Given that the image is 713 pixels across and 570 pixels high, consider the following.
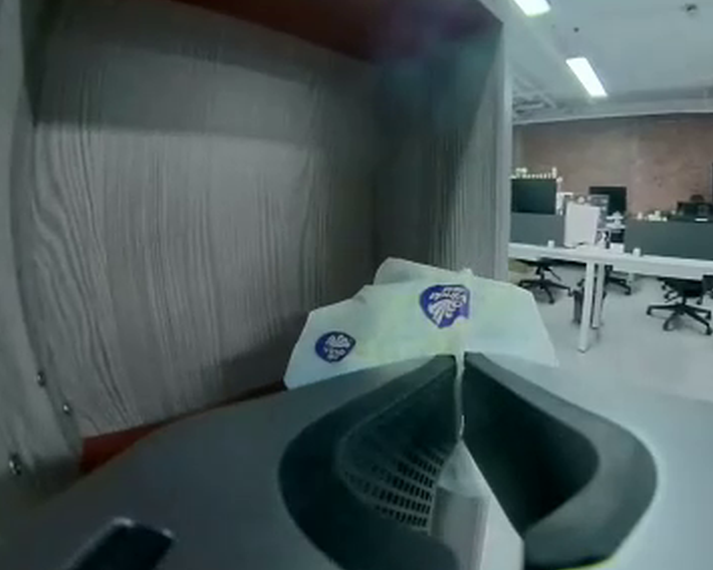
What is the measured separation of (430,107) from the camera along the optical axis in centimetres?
19.6

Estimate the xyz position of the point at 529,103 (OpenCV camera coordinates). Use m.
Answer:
(2.656, -2.876, 3.694)

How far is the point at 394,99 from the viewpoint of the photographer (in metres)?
0.22

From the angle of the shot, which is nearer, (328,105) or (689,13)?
(328,105)

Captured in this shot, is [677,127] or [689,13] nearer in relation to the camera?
[689,13]

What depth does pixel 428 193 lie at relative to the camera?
21.6 centimetres

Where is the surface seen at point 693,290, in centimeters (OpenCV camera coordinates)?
(322.0, 31.5, 186.5)

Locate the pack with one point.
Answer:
[418, 312]

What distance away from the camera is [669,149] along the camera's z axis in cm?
264.1

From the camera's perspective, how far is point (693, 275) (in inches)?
45.46

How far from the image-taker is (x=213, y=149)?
0.19 metres

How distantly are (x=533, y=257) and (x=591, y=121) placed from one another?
141.55 inches

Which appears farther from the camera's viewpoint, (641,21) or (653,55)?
(653,55)

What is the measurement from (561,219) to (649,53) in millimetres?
2609

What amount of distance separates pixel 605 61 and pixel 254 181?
173.63 inches

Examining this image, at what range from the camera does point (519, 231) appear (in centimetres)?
231.2

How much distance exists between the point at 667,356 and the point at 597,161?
3.60 m

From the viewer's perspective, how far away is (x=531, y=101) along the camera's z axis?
11.799 ft
